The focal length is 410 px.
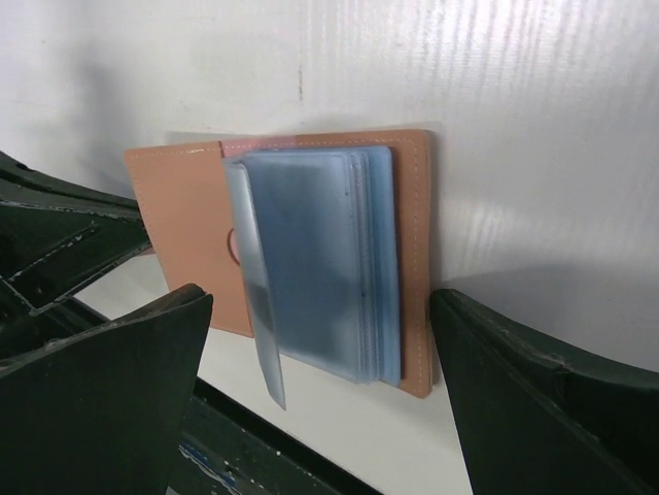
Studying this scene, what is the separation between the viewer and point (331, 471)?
0.227 meters

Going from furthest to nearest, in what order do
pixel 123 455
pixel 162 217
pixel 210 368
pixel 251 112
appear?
pixel 210 368
pixel 162 217
pixel 251 112
pixel 123 455

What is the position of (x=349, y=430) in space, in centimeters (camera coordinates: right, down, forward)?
(1.2, 9.5, 20.5)

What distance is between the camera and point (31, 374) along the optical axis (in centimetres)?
6.6

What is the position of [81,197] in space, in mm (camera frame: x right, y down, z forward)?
(-132, -25, 217)

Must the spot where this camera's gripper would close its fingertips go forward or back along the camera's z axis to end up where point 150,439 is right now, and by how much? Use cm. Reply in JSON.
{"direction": "back", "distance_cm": 4.9}

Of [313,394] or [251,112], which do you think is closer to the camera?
[251,112]

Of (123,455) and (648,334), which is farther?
(648,334)

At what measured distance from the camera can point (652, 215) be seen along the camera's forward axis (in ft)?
0.358

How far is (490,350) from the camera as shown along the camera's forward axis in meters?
0.097

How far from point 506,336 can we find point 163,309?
0.292 ft

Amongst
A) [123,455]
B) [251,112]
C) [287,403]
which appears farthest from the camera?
[287,403]

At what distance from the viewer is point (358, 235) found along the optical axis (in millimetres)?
129

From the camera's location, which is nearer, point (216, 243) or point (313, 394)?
point (216, 243)

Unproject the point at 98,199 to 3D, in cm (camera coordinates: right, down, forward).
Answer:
(-12.5, -2.5, 22.0)

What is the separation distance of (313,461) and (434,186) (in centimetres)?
17.9

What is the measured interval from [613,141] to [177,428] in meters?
0.148

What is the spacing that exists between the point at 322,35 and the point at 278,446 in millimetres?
227

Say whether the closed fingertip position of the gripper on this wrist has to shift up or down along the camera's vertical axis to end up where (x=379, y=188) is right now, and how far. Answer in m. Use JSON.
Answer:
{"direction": "up", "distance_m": 0.037}

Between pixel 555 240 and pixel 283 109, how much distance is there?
0.114 metres

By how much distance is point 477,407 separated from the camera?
4.18 inches

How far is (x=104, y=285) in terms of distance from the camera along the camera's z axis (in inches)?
12.65

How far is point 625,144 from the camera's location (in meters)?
0.108

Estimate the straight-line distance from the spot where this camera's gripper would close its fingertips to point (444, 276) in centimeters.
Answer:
4.7

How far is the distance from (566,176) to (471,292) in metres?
0.050

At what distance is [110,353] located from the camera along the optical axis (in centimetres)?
8.3

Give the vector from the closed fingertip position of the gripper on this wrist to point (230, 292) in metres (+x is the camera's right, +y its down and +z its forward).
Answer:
(-0.045, 0.005, 0.050)
